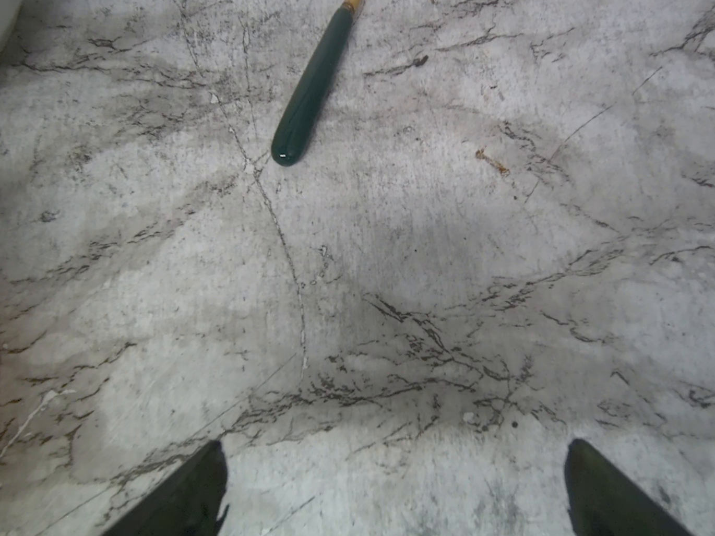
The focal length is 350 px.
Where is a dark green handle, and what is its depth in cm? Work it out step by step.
Location: (292, 135)
Edges: (281, 164), (343, 6)
Size in pixels = √((343 − 281)² + (164 − 6)²) = 170 px
Real size ≈ 8.8 cm
Depth = focal length × real size / size in pixels = 350 × 8.8 / 170 = 18.1 cm
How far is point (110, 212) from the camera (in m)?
0.17
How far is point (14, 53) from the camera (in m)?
0.19
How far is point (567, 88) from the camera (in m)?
0.18
